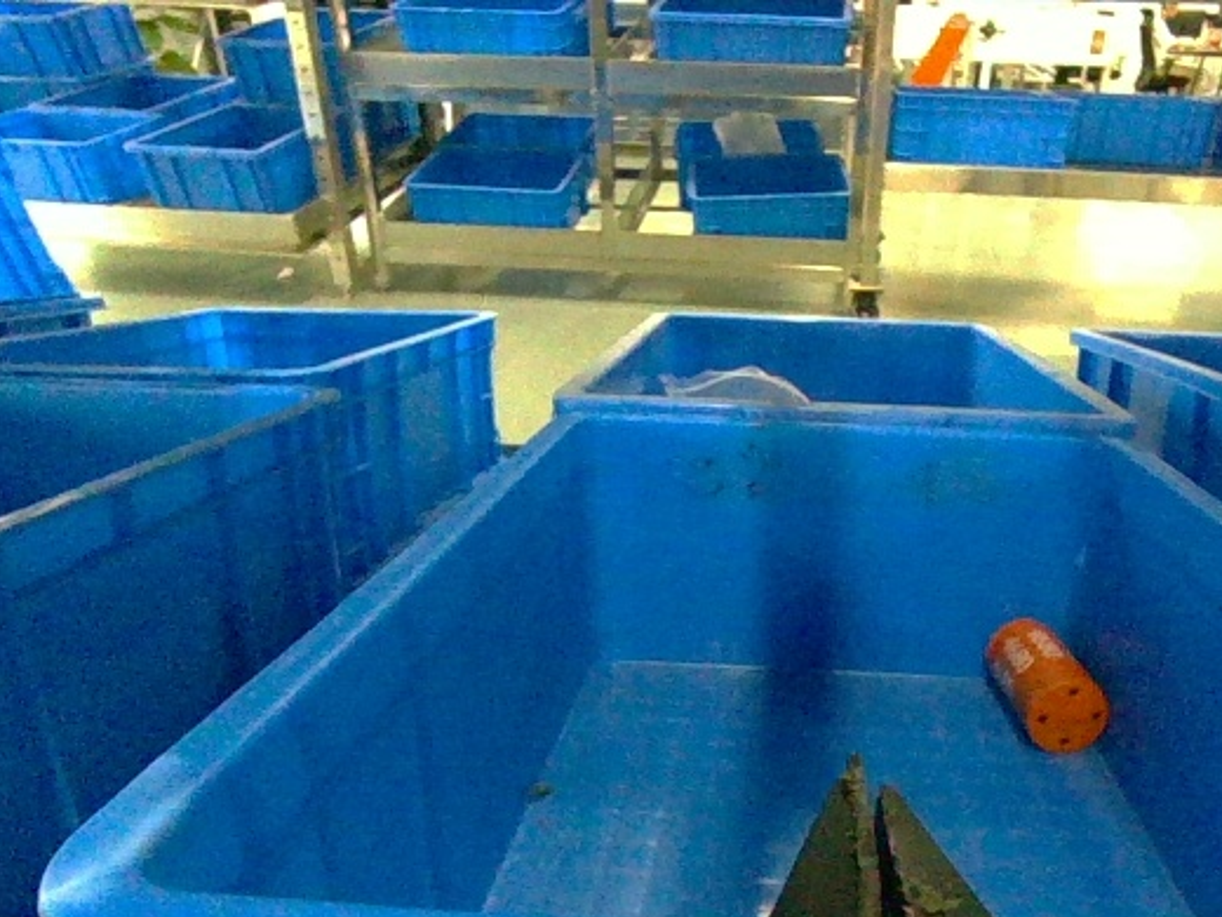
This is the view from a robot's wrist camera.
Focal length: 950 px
The orange cap at pixel (1058, 704) measures 0.039 m across.
Measured from the camera, the orange cap at pixel (1058, 704) is 0.492 m away.
